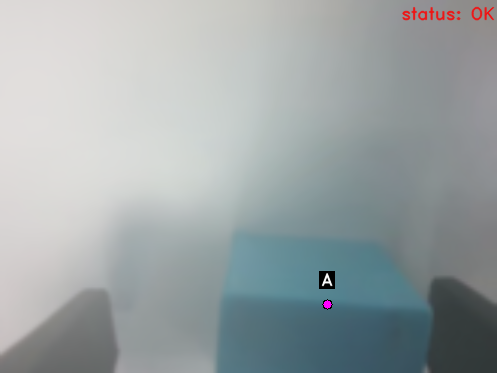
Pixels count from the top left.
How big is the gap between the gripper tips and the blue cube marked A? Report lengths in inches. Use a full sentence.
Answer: Measured at the fingertips, my distance to the blue cube marked A is 1.6 inches.
